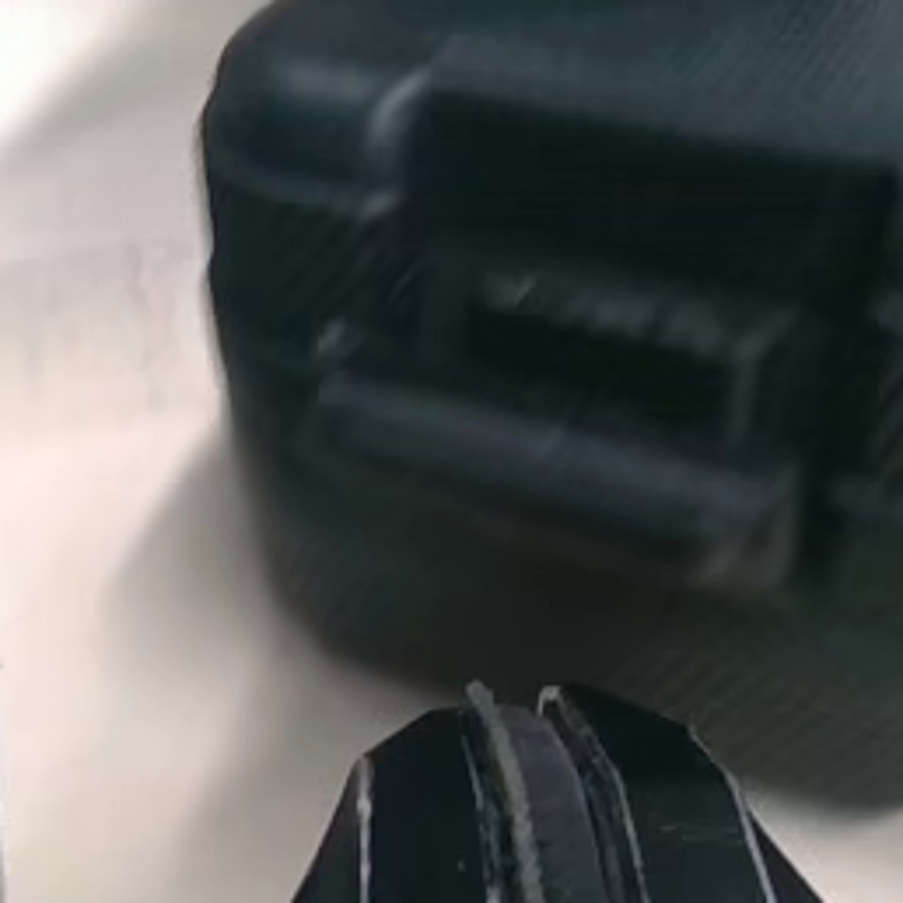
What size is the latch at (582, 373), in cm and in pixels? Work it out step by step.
Real span ≈ 3.0 cm
Endpoints: (537, 538), (651, 126)
Apparent span = √((651 − 537)² + (538 − 126)²) = 427 px
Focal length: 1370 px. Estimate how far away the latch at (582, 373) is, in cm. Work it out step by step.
Distance from the camera = focal length × real span ÷ apparent span = 1370 × 3.0 ÷ 427 = 9.6 cm
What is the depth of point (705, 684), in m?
0.107
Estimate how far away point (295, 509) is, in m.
0.120
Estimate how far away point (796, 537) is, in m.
0.094
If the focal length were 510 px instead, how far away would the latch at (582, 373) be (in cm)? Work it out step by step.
Distance from the camera = focal length × real span ÷ apparent span = 510 × 3.0 ÷ 427 = 3.6 cm
